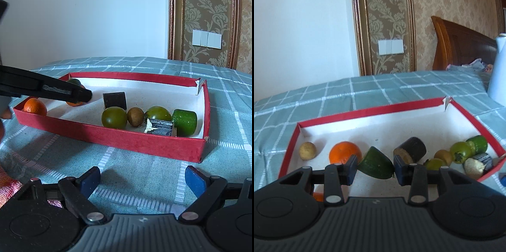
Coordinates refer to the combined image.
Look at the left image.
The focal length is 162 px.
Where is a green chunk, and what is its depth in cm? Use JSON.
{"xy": [184, 120], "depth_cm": 19.2}
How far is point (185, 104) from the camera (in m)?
0.280
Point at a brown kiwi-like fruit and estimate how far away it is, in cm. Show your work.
Location: (135, 116)
Endpoints: (136, 107), (136, 127)
Apparent size = 127 - 107 = 20 px
Real size ~ 2.8 cm
Depth = focal length * real size / apparent size = 162 * 2.8 / 20 = 22.7 cm
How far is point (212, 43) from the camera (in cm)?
73.8
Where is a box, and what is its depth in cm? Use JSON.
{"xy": [144, 141], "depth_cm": 16.8}
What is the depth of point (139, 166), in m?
0.171
